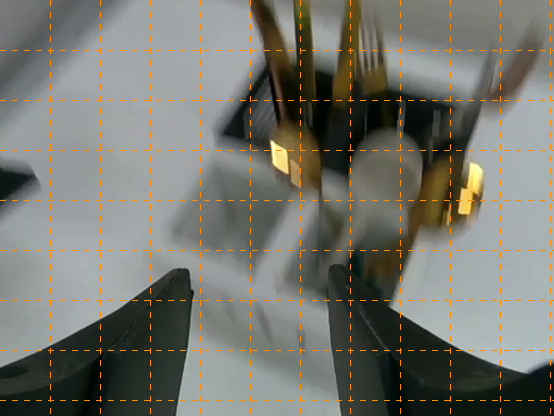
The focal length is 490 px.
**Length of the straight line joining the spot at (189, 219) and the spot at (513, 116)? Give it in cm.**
38.1 centimetres

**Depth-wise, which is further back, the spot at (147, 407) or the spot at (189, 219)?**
the spot at (189, 219)

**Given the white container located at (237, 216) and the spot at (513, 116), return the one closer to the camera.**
the white container located at (237, 216)

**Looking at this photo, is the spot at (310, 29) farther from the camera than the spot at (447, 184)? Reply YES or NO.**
YES

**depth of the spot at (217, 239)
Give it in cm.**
43.3 centimetres

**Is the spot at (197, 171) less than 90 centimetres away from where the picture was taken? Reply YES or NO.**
YES

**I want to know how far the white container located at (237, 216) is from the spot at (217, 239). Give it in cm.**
2.8 centimetres

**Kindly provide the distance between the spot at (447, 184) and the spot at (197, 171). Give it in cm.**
19.1 centimetres

